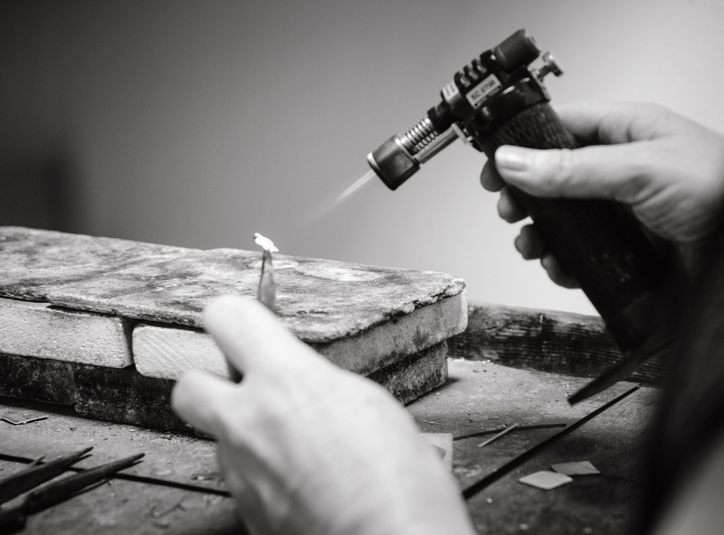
Estimate, in the real 3D scene, the distance from the white refractory brick at (341, 352) to the thin metal rod at (539, 448). Use meters. Round it. Just the number.
Answer:
0.10
